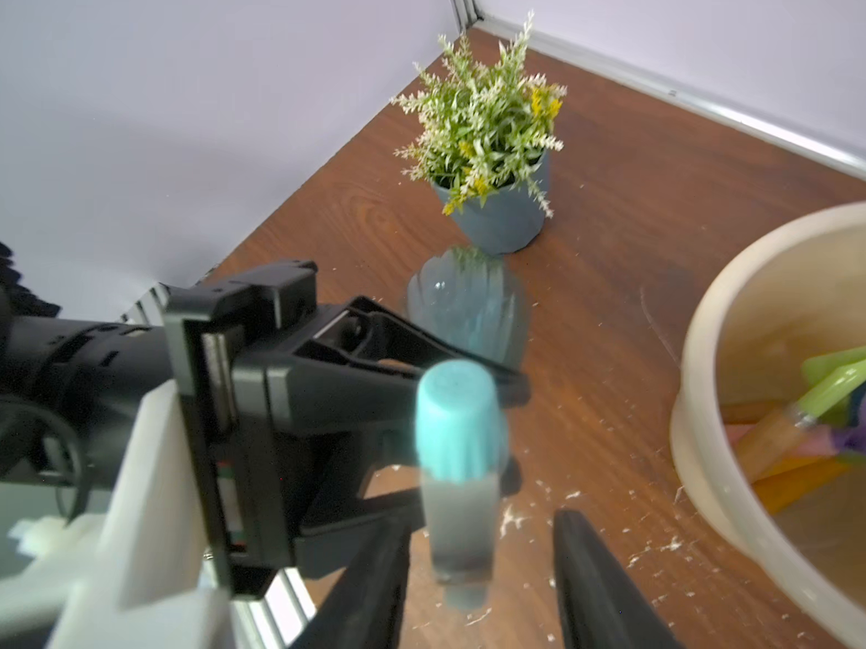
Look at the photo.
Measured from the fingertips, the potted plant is 32.2 cm away.
